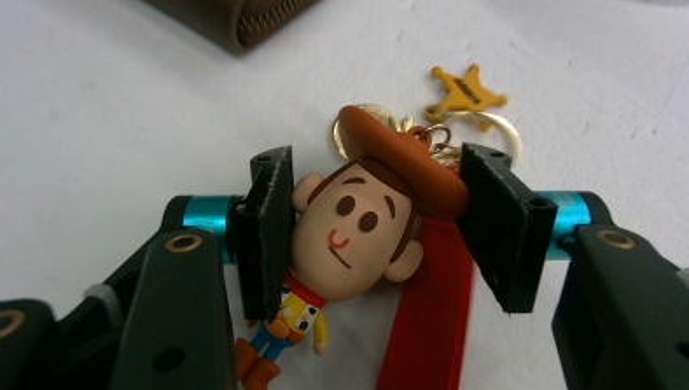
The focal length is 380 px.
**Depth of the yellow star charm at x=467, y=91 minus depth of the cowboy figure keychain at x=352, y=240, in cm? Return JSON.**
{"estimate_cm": 6.5}

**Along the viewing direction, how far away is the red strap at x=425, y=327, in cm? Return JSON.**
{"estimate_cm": 9.9}

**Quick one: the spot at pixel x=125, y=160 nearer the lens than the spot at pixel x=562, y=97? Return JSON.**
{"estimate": true}

